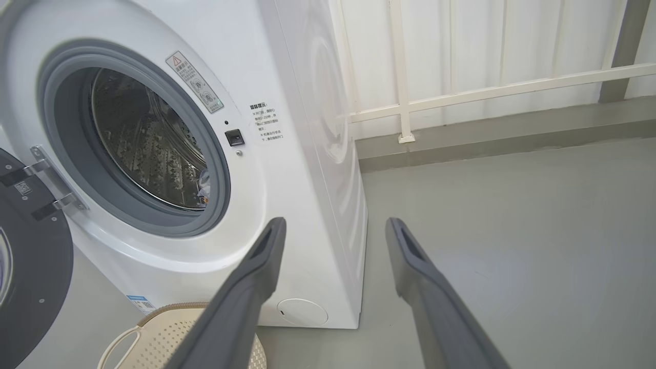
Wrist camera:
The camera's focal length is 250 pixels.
camera-to-spot at (64, 108) distance: 38.5 cm
more distant: the spot at (104, 318) or the spot at (546, 346): the spot at (104, 318)
camera depth of the spot at (242, 198): 40.8 cm
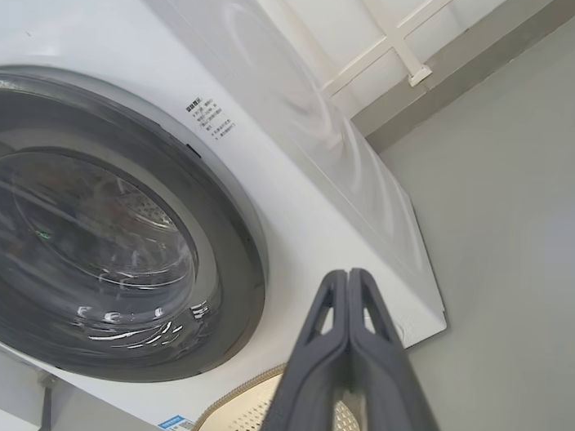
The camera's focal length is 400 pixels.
camera-to-spot at (394, 197) distance: 76.8 cm
more distant: the spot at (81, 35) or the spot at (398, 190): the spot at (398, 190)
camera depth of the spot at (496, 14): 114.2 cm
